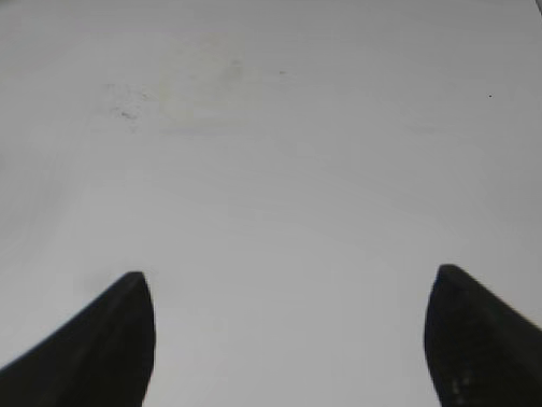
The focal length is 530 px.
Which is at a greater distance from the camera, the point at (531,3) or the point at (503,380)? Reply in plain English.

Looking at the point at (531,3) and the point at (503,380), the one further back is the point at (531,3).

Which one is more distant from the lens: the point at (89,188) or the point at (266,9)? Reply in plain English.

Of the point at (89,188) and the point at (266,9), the one with the larger depth is the point at (266,9).

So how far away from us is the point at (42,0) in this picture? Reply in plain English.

The photo places the point at (42,0) at a depth of 0.538 m.

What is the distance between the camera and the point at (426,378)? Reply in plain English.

The estimated depth of the point at (426,378) from the camera is 0.318 m.

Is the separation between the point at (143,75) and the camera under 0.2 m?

No.

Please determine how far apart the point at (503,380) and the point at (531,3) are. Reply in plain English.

Taking depth into account, the point at (503,380) and the point at (531,3) are 0.618 m apart.

